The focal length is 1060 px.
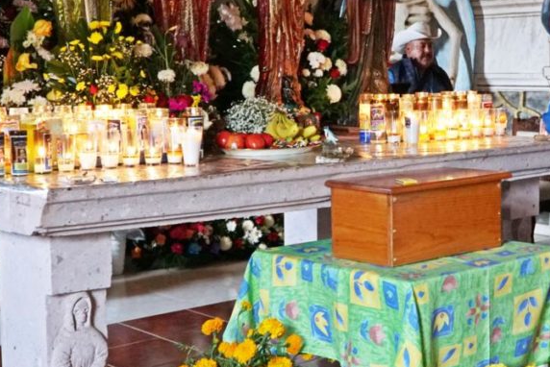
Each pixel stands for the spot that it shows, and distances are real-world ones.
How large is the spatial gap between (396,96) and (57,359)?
2703 mm

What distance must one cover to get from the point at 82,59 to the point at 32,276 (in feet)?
5.72

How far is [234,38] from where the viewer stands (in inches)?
257

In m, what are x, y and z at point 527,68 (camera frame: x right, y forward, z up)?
(2.41, 9.97, 1.10)

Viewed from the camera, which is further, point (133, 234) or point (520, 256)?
point (133, 234)

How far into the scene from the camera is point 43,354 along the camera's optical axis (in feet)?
12.8

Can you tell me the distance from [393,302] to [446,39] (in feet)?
23.1

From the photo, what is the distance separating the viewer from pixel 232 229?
27.6ft

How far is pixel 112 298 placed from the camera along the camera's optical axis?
761cm

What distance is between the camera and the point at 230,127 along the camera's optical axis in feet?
17.3

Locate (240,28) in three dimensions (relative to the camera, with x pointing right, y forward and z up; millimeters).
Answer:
(-208, 6516, 951)

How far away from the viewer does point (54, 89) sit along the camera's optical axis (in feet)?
17.7

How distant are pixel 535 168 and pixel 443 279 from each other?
2107 mm

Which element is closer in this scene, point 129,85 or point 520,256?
point 520,256

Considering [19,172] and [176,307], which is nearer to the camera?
[19,172]

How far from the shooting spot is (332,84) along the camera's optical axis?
660 cm

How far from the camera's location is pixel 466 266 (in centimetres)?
391

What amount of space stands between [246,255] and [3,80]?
339 centimetres

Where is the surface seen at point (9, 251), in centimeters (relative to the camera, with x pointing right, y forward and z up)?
(-99, 407, -25)

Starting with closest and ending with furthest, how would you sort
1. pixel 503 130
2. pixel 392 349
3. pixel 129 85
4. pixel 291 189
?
pixel 392 349 < pixel 291 189 < pixel 129 85 < pixel 503 130

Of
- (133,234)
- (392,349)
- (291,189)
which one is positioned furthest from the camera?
(133,234)

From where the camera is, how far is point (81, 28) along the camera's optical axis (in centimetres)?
561

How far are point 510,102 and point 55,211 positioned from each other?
718cm
